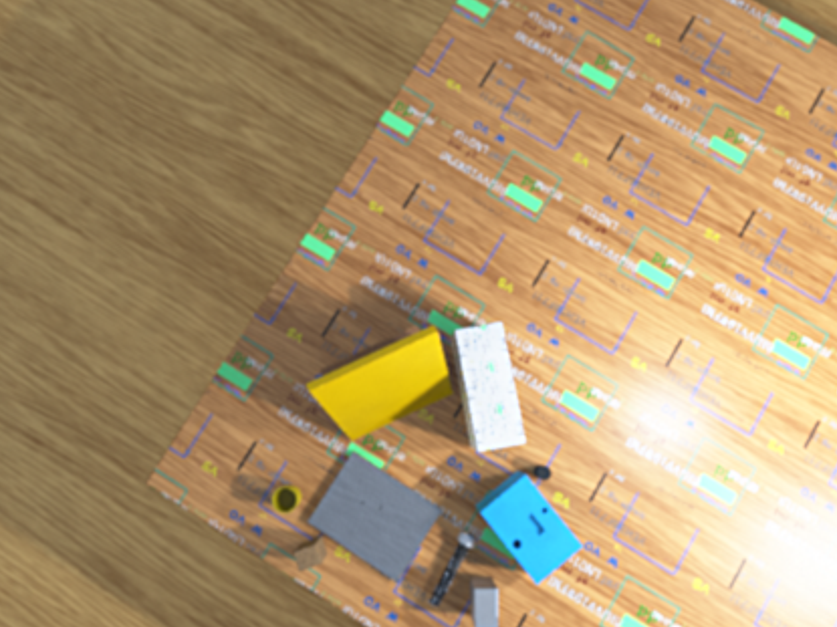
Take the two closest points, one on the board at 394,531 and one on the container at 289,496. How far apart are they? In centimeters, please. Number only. 2.2
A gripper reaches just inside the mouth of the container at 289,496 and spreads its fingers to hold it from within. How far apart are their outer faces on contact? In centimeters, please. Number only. 2.9
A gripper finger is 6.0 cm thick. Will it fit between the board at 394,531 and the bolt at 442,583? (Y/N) N
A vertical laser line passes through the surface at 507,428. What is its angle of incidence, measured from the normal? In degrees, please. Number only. 0
